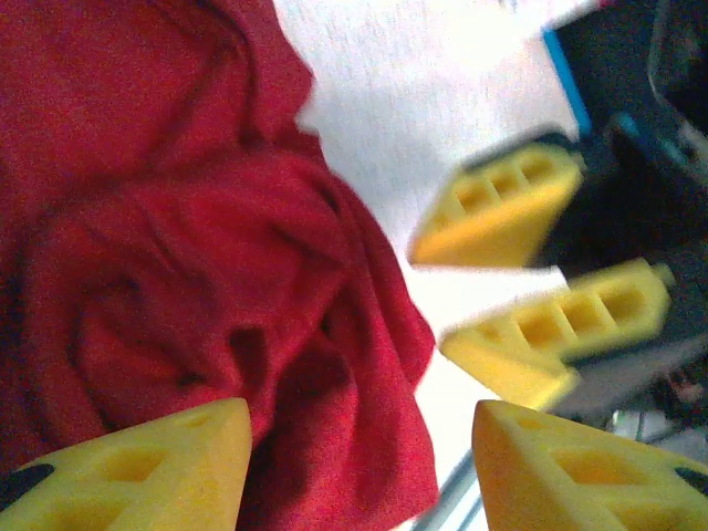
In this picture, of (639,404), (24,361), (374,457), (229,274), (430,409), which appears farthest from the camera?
(639,404)

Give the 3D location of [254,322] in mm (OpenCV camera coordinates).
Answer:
(-39, 23, 170)

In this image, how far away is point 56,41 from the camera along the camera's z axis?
0.582 feet

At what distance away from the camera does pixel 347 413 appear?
20.2cm

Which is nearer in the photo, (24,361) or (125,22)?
(24,361)

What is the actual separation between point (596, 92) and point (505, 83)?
0.778 feet

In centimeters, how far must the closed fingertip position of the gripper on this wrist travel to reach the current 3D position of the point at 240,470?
2.6

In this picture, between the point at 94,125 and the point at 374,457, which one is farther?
the point at 374,457

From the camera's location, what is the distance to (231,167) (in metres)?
0.18

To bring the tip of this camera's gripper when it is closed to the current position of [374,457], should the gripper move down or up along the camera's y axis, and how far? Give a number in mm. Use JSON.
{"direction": "down", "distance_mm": 69}

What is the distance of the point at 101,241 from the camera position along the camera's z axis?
14.9 centimetres

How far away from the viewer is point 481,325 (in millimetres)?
130

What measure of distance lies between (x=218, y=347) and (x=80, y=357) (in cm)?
4.4

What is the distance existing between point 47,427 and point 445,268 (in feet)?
0.47

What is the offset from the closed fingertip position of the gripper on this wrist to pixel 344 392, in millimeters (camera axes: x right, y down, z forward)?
(-6, 26, 110)

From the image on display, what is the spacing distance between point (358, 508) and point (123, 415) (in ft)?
0.46

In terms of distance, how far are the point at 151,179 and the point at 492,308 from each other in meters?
0.29

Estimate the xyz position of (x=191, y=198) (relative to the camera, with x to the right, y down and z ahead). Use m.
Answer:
(-0.063, -0.026, 0.166)

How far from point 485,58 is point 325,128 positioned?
0.26 m

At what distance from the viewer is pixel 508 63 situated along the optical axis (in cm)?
48.5

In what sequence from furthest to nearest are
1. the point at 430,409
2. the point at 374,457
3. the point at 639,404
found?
the point at 639,404 > the point at 430,409 > the point at 374,457

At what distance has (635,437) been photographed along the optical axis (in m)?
0.46

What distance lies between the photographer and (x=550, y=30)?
1.927ft

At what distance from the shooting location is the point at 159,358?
0.15 metres

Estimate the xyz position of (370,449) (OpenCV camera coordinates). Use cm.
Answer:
(0.9, 9.8, 22.9)

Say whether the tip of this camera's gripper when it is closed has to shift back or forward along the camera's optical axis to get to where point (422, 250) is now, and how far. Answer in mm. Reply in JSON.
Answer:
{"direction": "forward", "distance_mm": 61}

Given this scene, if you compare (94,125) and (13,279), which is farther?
(94,125)
